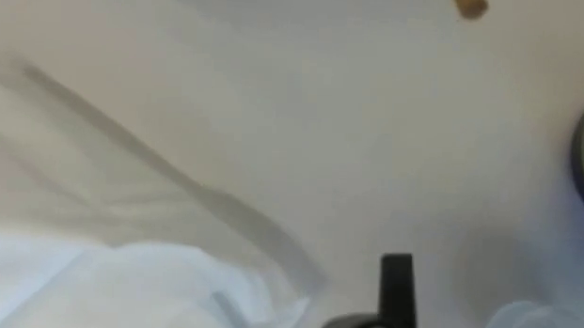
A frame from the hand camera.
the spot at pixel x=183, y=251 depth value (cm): 18
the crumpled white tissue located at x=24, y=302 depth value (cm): 19
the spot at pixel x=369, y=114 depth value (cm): 21
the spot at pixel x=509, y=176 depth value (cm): 20
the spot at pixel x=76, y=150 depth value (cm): 20
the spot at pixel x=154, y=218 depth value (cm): 19
